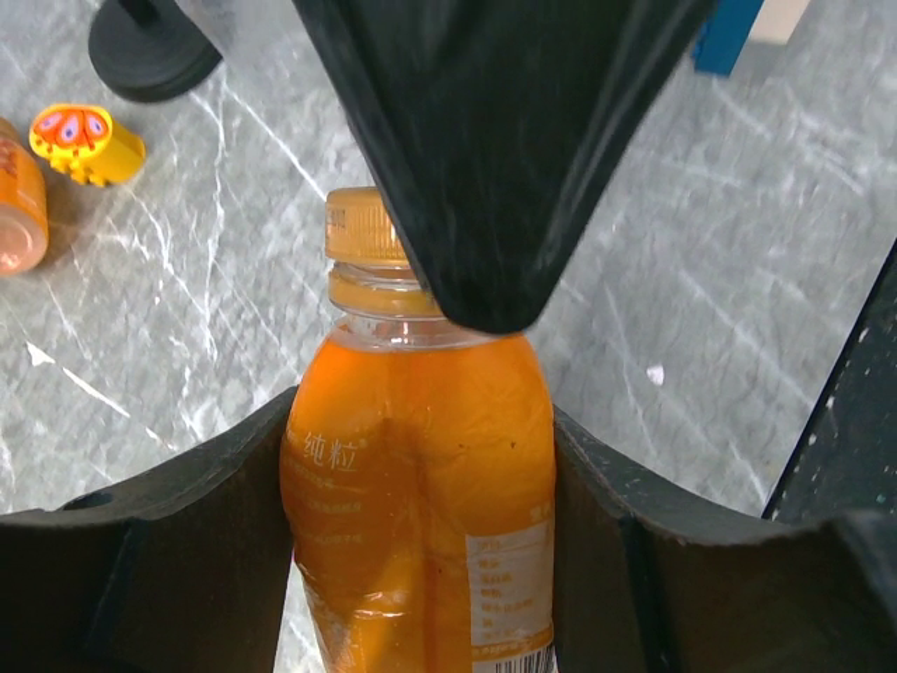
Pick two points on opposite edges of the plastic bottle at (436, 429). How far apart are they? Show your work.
Actual size ≈ 5.3 cm
Edges: (284, 431), (552, 429)
Apparent size = √((552 − 284)² + (431 − 429)²) = 268 px
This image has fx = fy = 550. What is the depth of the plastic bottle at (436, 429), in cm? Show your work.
Distance = focal length × actual size / apparent size = 550 × 5.3 / 268 = 10.9 cm
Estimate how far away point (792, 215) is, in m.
0.291
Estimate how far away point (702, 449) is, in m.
0.272
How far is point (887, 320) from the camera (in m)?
0.269
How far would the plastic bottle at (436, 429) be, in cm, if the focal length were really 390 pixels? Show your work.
Distance = focal length × actual size / apparent size = 390 × 5.3 / 268 = 7.7 cm
